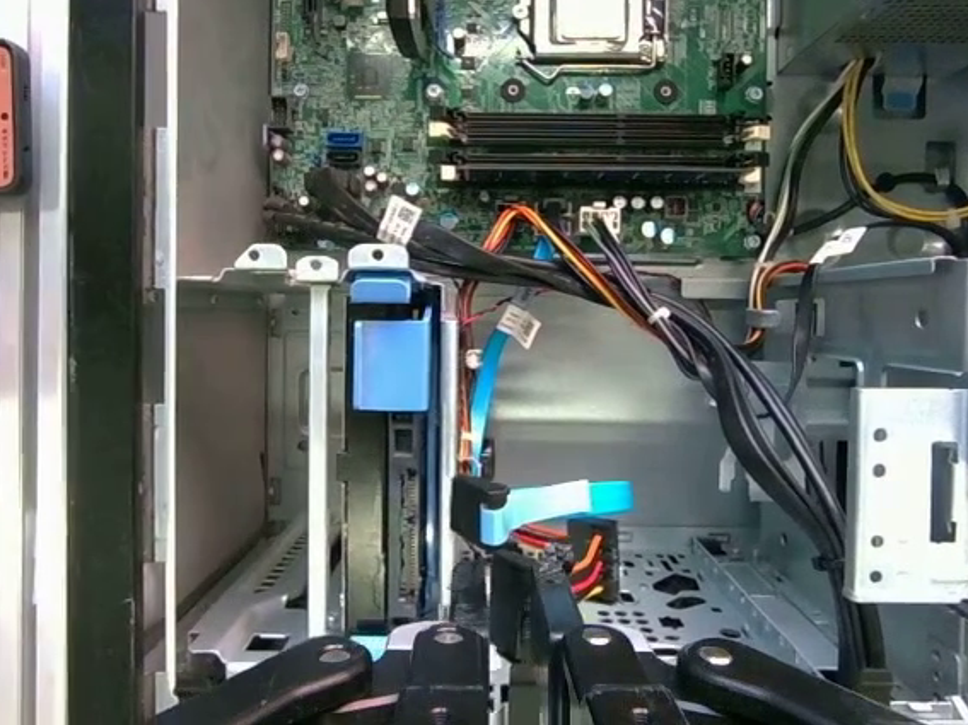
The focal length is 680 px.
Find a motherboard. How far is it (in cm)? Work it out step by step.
Pixel: (555, 60)
Endpoints: (272, 83), (765, 83)
Apparent size = 765 - 272 = 493 px
Physical size ~ 24.2 cm
Distance from the camera = focal length * physical size / apparent size = 680 * 24.2 / 493 = 33.4 cm
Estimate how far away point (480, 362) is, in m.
0.275
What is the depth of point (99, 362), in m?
0.179
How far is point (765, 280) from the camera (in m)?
0.309
